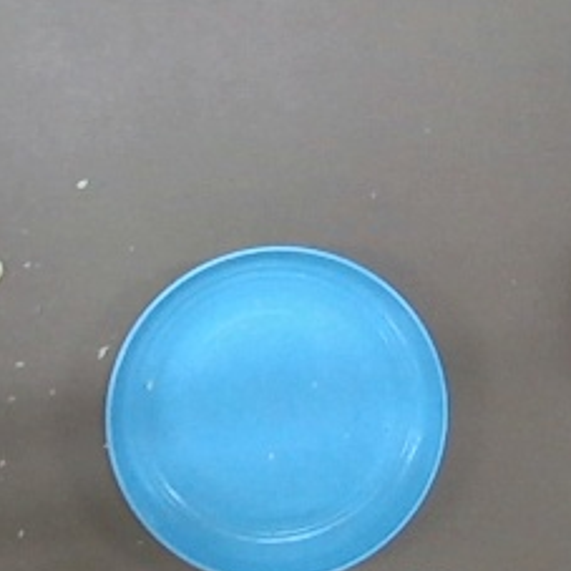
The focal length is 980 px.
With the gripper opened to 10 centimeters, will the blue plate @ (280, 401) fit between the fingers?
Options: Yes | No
No

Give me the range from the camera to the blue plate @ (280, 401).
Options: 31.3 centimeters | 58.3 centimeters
58.3 centimeters

